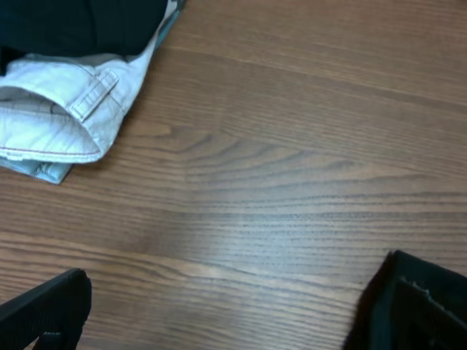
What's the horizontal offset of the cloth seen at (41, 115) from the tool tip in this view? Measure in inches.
left: 6.1

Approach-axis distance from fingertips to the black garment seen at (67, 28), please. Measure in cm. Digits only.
16.8

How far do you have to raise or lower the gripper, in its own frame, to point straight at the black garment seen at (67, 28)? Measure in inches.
up: 2.7

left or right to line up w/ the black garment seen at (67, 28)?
left

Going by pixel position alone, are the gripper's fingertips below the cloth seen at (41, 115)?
yes

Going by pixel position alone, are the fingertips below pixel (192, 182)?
yes

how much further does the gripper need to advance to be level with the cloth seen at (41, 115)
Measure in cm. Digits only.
16.5

